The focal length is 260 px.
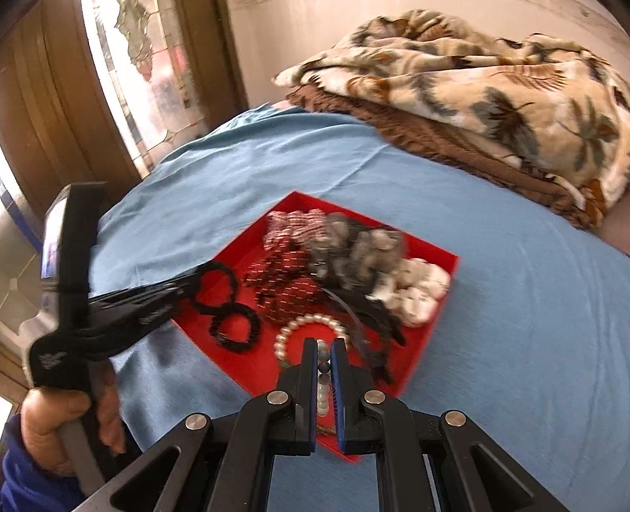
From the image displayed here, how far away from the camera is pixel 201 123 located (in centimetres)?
95.1

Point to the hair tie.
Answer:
(221, 310)

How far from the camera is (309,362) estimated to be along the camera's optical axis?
3.76 inches

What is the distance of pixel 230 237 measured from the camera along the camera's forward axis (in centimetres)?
35.5

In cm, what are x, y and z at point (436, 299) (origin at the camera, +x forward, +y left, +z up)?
(22.8, -11.6, -4.0)

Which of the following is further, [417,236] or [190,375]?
[417,236]

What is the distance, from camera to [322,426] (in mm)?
182

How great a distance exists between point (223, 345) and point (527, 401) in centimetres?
32.0

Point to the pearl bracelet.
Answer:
(306, 320)

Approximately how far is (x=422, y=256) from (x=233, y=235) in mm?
251

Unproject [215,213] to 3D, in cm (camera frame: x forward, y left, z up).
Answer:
(39.6, 15.9, 7.0)

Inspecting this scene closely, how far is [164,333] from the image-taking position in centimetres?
24.5

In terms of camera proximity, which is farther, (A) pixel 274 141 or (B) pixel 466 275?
(A) pixel 274 141

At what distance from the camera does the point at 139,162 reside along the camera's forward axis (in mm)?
801

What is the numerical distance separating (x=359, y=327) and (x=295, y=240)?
0.419 feet

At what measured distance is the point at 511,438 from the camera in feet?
0.482

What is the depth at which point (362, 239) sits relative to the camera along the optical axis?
241 mm

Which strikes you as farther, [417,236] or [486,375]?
[417,236]

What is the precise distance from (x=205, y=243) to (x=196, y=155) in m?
0.336
